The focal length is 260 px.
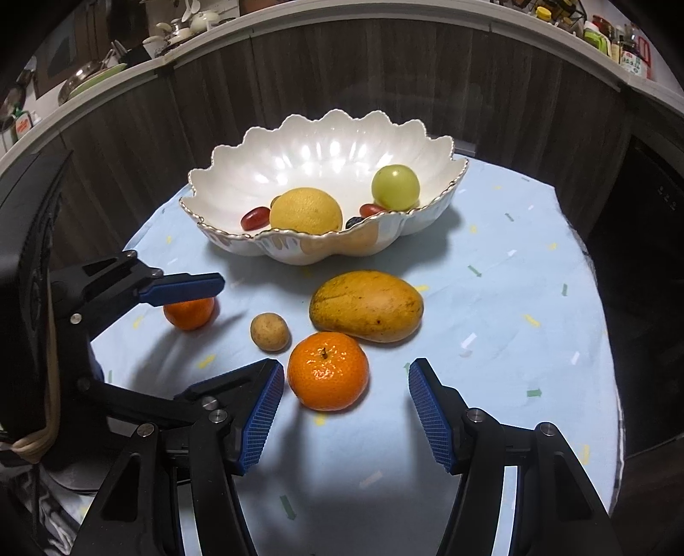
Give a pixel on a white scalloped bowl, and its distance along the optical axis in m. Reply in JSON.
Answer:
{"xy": [324, 128], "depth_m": 0.319}

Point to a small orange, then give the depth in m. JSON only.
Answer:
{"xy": [190, 312], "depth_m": 0.172}

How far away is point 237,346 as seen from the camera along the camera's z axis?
0.179 meters

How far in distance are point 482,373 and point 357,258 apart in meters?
0.136

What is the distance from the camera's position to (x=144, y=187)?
0.635m

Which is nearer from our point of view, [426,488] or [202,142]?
[426,488]

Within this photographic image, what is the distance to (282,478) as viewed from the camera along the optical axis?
0.401 ft

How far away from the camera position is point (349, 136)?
0.317 m

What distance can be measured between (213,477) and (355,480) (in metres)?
0.100

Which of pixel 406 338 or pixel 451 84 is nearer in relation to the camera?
pixel 406 338

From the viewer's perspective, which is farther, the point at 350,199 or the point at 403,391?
the point at 350,199

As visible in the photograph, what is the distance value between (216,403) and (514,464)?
119mm

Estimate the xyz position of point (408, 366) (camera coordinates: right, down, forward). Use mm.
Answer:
(40, 46, 163)

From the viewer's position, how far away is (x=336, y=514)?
0.108 m

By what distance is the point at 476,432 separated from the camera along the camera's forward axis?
67 millimetres

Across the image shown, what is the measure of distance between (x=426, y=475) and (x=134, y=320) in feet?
0.896

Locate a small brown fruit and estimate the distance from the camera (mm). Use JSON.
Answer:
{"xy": [269, 331], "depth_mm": 165}

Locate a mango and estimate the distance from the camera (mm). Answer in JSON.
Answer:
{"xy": [367, 305], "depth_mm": 159}

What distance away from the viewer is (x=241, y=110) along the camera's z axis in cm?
60.7

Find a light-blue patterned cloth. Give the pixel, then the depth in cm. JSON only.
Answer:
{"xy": [513, 299], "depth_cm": 18.5}

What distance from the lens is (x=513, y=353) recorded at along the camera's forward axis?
0.518ft

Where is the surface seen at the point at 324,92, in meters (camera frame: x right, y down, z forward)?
(-0.057, -0.518, 0.525)
